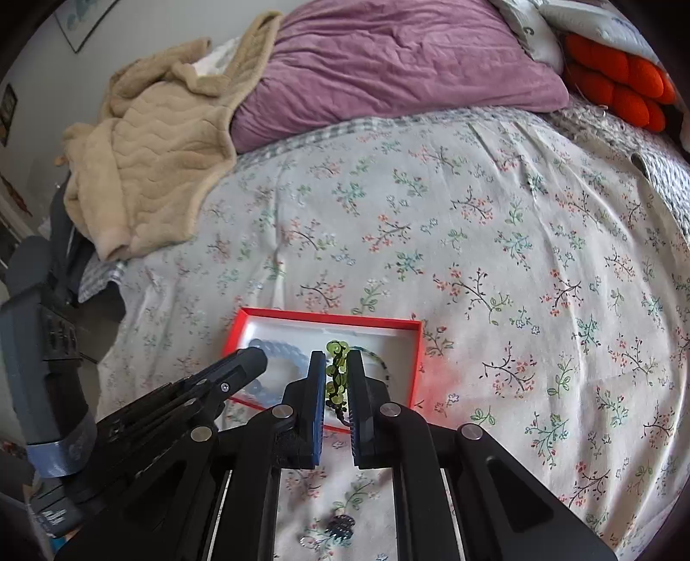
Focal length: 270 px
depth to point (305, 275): 33.0 centimeters
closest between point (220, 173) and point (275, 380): point (275, 380)
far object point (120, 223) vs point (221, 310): point (120, 223)
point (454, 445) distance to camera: 6.4 centimeters
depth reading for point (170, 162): 49.8 centimeters
